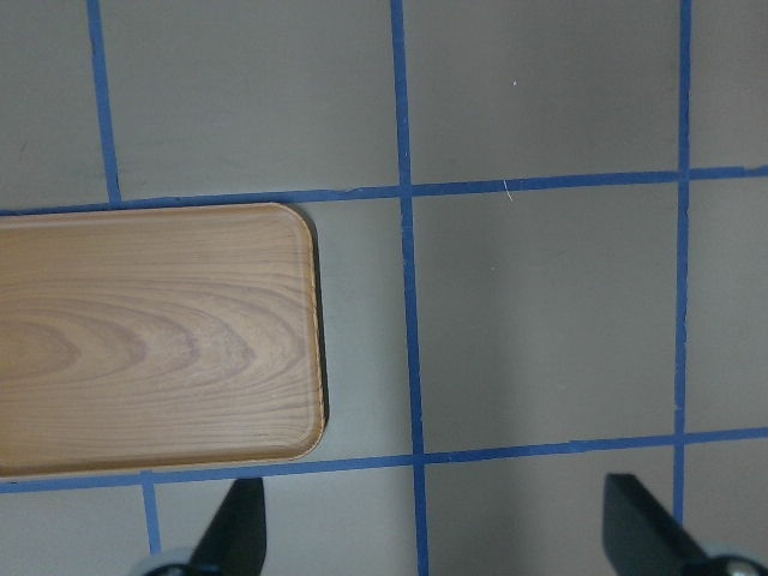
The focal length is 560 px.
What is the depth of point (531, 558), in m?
0.525
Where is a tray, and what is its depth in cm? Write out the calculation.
Position in the image: (161, 333)
Endpoints: (149, 210), (163, 465)
Size in pixels = sqrt((163 - 149)^2 + (465 - 210)^2) = 255 px
True size ≈ 22.5 cm
Distance from the camera = focal length * true size / size in pixels = 560 * 22.5 / 255 = 49.4 cm
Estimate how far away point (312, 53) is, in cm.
45.9
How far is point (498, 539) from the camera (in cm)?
52.1
